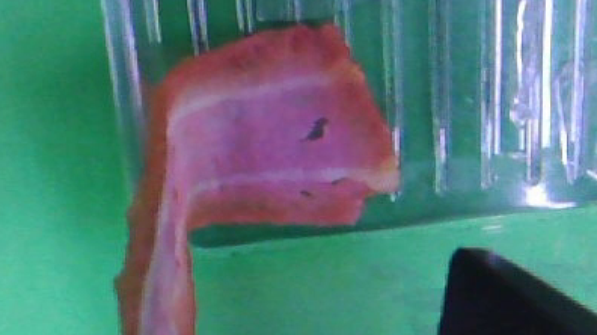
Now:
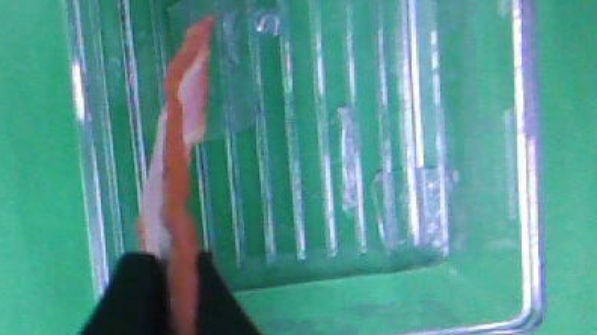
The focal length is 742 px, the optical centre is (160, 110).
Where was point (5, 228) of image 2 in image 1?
[8, 149]
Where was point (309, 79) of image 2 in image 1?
out of view
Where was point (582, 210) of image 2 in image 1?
out of view
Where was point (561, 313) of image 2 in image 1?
out of view
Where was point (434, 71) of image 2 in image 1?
out of view
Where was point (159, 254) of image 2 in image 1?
on the gripper
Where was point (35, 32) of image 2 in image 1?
out of view
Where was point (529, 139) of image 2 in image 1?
out of view
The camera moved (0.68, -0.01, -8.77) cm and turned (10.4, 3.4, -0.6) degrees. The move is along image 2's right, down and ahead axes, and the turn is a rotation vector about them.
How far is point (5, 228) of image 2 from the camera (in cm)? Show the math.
In image 1: (8, 149)
Lens distortion: small
With the camera's turn undone = (8, 149) rotated by (-10.4, -3.4, 0.6) degrees = (-44, 287)
Parallax in y = 287 - 228 = 59 px
Pixels from centre = 287 - 110 = 177 px
Depth = (focal length * move down - pixels from centre * move ahead) / parallax = (742 * (-0.01) - 177 * (-8.77)) / 59 = (-7.42 - (-1552.29)) / 59 = 1544.87 / 59 = 26.2 cm
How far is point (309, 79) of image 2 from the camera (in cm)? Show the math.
In image 1: out of view, so can't triangulate
Depth by eye ≈ 26.2 cm
